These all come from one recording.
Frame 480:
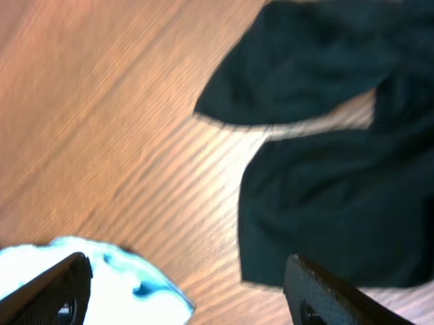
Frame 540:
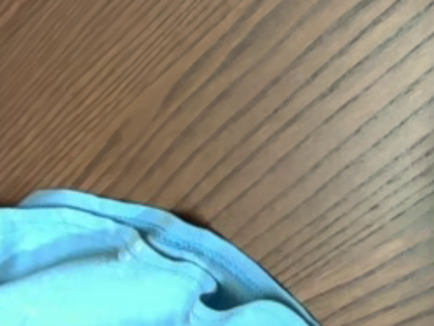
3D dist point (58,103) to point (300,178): 0.146m
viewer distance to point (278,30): 0.249m
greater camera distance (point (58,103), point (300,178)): Point (58,103)
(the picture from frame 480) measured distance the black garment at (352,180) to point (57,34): 0.338m
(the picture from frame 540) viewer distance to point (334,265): 0.250m
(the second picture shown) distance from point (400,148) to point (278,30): 0.075m
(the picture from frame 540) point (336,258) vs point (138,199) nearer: Point (336,258)
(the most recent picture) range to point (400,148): 0.228m
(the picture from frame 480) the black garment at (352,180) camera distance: 0.207m
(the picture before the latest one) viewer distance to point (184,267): 0.279m
